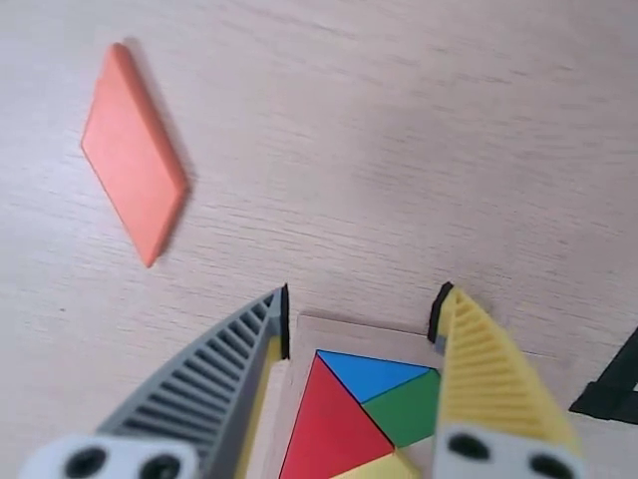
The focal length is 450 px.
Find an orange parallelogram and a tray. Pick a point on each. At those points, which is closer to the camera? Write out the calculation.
Orange parallelogram: at (134, 170), depth ≈ 14.7 cm
Tray: at (359, 337), depth ≈ 18.5 cm
Depths: 14.7 < 18.5
Answer: orange parallelogram
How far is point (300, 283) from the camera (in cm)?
17.4
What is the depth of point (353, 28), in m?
0.13
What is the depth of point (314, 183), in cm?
15.5
